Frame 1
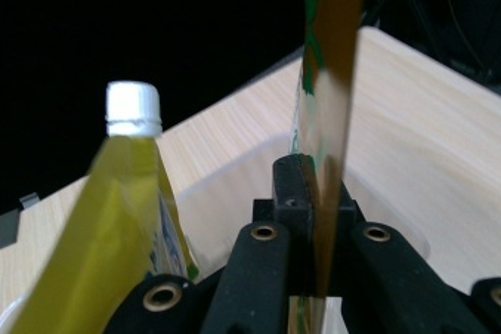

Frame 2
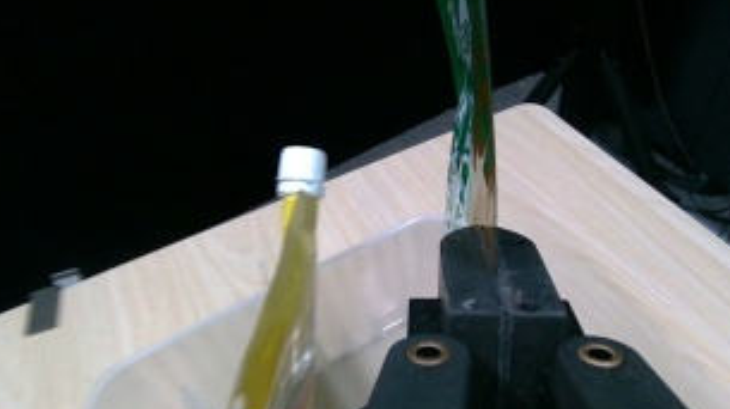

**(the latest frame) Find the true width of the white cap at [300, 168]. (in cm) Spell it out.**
two centimetres

